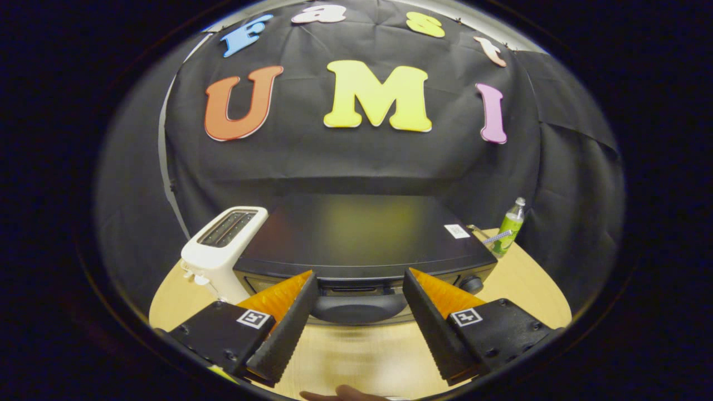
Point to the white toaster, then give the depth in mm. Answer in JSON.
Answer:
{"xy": [220, 250], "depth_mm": 208}

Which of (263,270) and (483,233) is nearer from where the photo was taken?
(263,270)

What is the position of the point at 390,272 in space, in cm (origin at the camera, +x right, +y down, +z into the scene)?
(3.0, 7.4, 16.9)

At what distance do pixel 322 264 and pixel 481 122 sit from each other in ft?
2.380

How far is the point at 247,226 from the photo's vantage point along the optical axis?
11.03 inches

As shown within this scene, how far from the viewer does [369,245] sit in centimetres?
21.0

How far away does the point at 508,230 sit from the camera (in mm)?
309

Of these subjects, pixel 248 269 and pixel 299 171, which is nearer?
pixel 248 269

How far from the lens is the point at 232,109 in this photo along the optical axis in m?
0.400

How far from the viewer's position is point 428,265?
176 mm

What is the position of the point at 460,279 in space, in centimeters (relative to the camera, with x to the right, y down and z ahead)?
(11.9, 9.8, 17.8)

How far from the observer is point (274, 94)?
0.416m

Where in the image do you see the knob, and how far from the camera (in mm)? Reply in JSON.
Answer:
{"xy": [473, 284], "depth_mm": 177}

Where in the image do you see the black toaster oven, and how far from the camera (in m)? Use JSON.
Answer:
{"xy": [356, 234], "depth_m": 0.231}

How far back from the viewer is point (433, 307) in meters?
0.083

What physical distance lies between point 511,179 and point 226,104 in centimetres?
119.1

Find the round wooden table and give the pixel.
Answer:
(518, 289)

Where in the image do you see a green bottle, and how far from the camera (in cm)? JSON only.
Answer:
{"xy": [509, 224], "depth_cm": 36.1}

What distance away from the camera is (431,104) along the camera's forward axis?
0.490 metres

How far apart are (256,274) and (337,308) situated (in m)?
0.092

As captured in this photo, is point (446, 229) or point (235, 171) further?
point (235, 171)

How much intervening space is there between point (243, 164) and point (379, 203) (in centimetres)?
44.8
